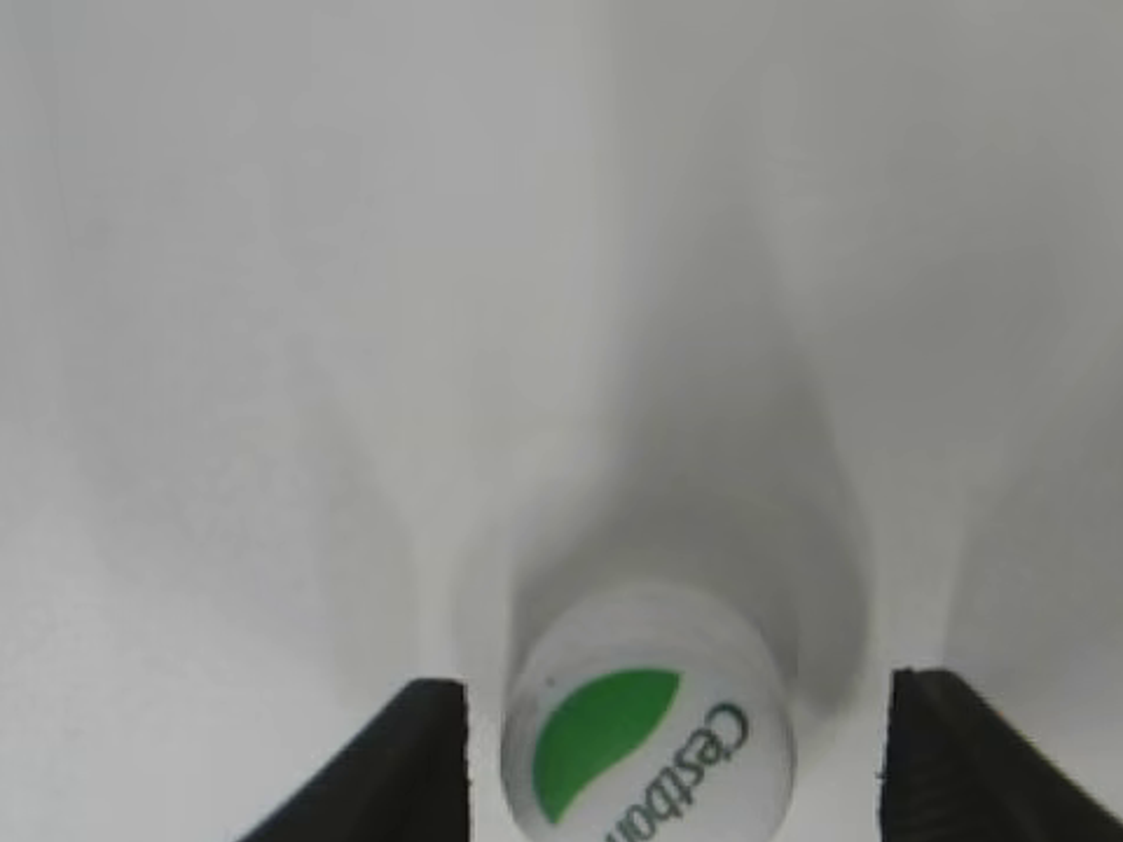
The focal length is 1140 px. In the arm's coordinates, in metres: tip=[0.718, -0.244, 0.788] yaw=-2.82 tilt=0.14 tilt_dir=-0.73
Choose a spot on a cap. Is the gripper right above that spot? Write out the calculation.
Cap: at (646, 768)
Going straight down, the gripper lands at: (680, 760)
Error right in the picture ≈ -0.003 m
Error up in the picture ≈ 0.001 m
Picture right, in the arm's axes = (cos(yaw), sin(yaw)) = (cos(-2.82), sin(-2.82)) = (-0.949, -0.316)
Picture up, in the arm's axes = (-sin(yaw), cos(yaw)) = (0.316, -0.949)
Move = error right × picture right + error up × picture up = -0.003 × (-0.949, -0.316) + 0.001 × (0.316, -0.949) = (0.003, 0.000) m
Target = tip + move = (0.718, -0.244) + (0.003, 0.000) = (0.721, -0.244) m
Distance to move = √(0.003² + 0.000²) = 0.003 m
Lined up (within 0.02 m)? 0.003 < 0.02, so yes
